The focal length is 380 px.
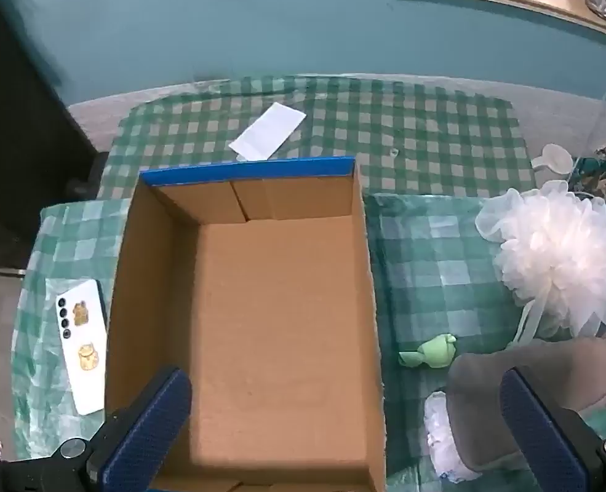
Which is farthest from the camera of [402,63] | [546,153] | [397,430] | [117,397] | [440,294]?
[546,153]

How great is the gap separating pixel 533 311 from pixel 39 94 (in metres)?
1.306

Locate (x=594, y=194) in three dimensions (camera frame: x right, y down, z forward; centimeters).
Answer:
(107.8, -20.8, 109.5)

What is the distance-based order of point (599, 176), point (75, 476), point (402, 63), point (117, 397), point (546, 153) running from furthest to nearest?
point (599, 176) → point (546, 153) → point (402, 63) → point (117, 397) → point (75, 476)

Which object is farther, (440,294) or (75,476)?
(440,294)

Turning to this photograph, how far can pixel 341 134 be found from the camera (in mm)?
928

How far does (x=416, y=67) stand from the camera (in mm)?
913

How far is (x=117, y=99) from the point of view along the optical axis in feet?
3.411

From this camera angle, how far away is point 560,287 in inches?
12.09

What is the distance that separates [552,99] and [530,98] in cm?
8.2

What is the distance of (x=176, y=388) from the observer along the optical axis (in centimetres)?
10.2

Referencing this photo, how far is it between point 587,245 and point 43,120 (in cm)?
133.0

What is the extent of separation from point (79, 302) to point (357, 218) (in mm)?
363

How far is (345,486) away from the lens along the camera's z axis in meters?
0.303

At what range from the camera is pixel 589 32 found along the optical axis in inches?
25.90

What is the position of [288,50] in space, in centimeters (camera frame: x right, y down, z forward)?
(-4.8, -51.2, 89.5)

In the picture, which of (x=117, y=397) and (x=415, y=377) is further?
(x=415, y=377)

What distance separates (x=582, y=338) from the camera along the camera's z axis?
28.0 cm

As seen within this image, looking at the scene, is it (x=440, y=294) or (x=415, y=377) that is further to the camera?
(x=440, y=294)

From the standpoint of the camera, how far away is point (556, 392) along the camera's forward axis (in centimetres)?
26.4

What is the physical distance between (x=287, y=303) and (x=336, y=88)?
764 millimetres

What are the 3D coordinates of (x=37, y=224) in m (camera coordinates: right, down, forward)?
(-0.828, -0.072, 0.956)

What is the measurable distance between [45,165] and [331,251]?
104.8 cm
